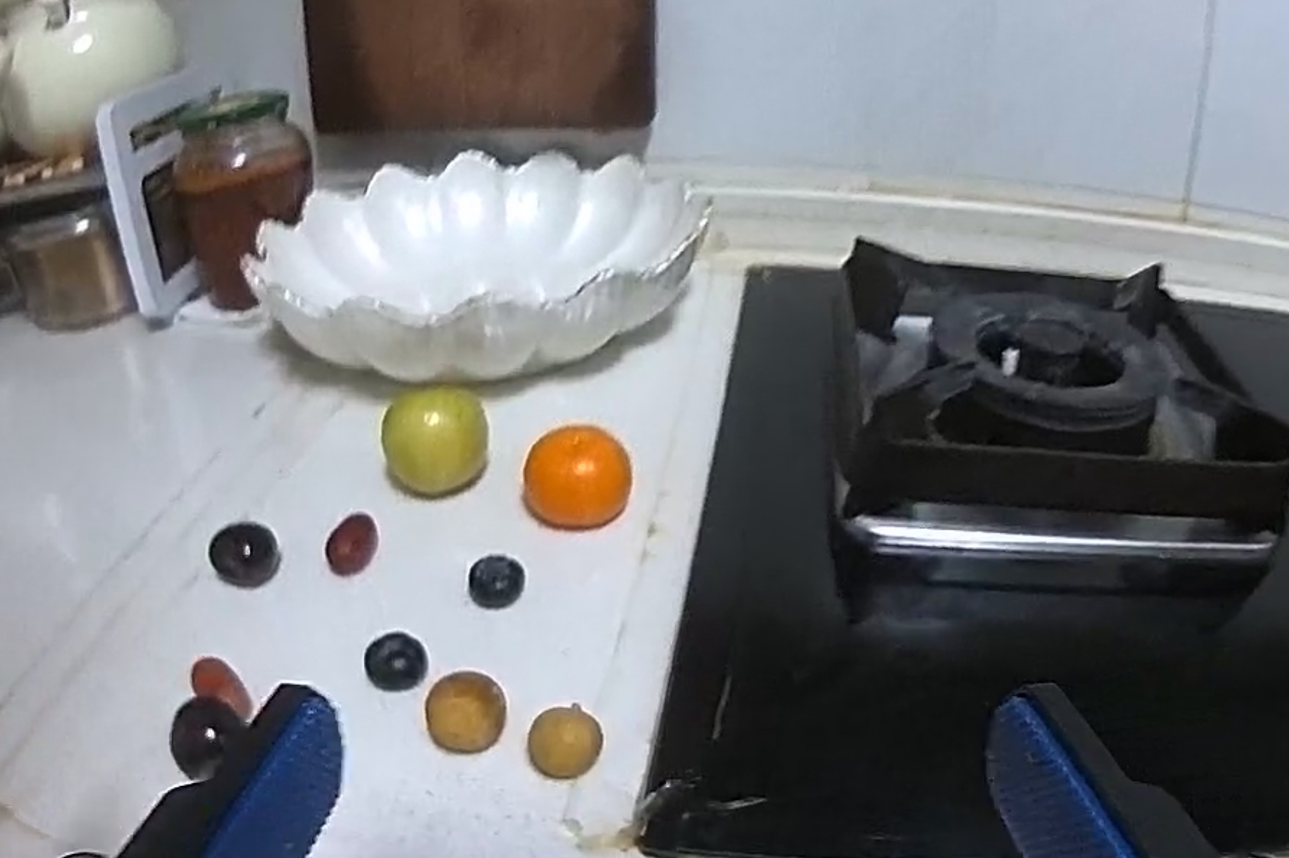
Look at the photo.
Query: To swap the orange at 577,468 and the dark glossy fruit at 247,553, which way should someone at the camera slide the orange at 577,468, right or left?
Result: Left.
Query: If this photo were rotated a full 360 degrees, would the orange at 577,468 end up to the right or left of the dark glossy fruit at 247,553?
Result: Right.
